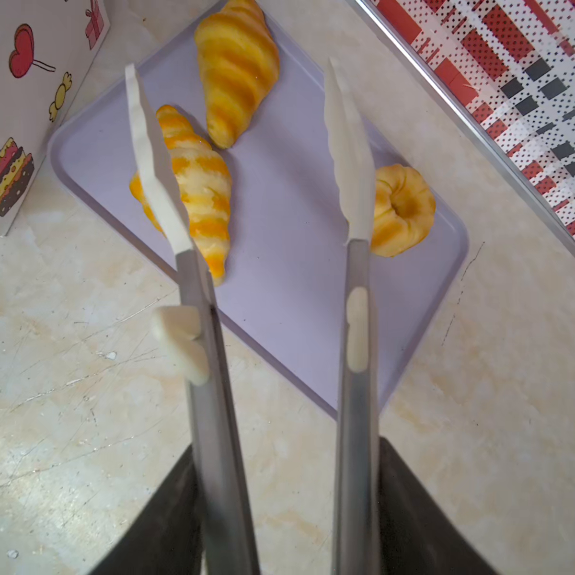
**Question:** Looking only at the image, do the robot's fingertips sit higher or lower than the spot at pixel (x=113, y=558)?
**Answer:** higher

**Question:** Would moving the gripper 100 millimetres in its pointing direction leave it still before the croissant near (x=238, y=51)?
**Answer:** yes

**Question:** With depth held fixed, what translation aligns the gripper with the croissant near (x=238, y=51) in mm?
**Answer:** left: 46 millimetres / up: 134 millimetres

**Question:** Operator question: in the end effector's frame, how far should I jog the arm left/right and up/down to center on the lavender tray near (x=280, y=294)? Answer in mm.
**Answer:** left: 7 millimetres / down: 65 millimetres

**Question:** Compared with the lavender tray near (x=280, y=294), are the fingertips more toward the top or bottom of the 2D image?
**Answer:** bottom

